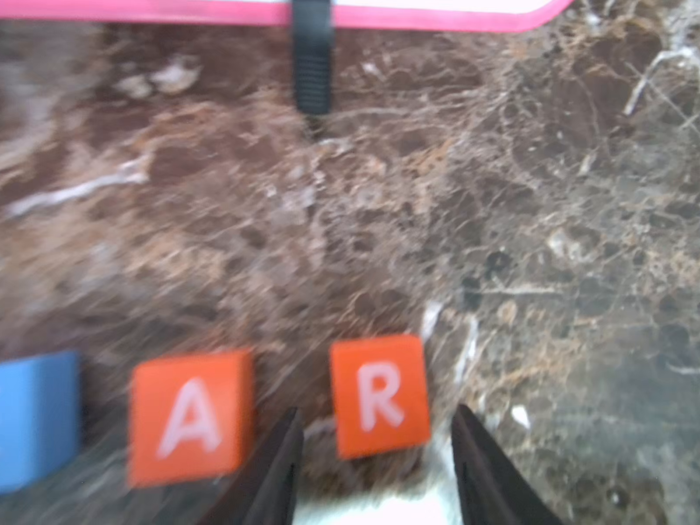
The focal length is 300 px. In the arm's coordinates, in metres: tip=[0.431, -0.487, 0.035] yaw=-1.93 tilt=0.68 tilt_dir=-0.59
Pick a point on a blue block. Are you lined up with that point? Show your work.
Blue block: pixel (43, 436)
Going straight down, the gripper lands at: (375, 421)
Offset right in the image ≈ -0.093 m
Offset up in the image ≈ 0.000 m
Image right, in the arm's axes = (cos(yaw), sin(yaw)) = (cos(-1.93), sin(-1.93)) = (-0.352, -0.936)
Image up, in the arm's axes = (-sin(yaw), cos(yaw)) = (0.936, -0.352)
Move = offset right * image right + offset up * image up = -0.093 * (-0.352, -0.936) + 0.000 * (0.936, -0.352) = (0.033, 0.087) m
New position = tip + move = (0.431, -0.487) + (0.033, 0.087) = (0.464, -0.400) m
Length of the move = sqrt(0.033^2 + 0.087^2) = 0.093 m
Lined up (within 0.02 m)? 0.093 >= 0.02, so no
